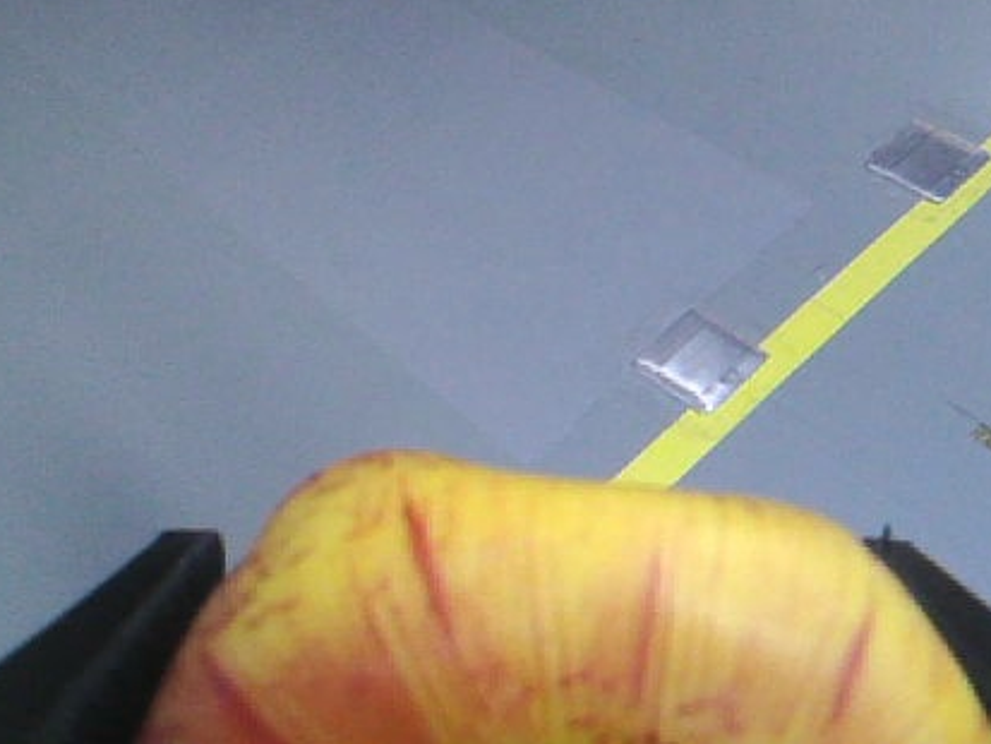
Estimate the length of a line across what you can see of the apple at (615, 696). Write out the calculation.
Real span ≈ 6.1 cm
Edge pixels: (159, 696), (973, 696)
Apparent span = 973 − 159 = 814 px
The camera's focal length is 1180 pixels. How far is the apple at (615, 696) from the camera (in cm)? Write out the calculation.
Distance = focal length × real span ÷ apparent span = 1180 × 6.1 ÷ 814 = 8.8 cm
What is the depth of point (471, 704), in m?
0.083
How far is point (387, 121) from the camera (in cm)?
177.2
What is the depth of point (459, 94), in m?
1.793
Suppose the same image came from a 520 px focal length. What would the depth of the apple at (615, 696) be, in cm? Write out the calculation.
Distance = focal length × real span ÷ apparent span = 520 × 6.1 ÷ 814 = 3.9 cm
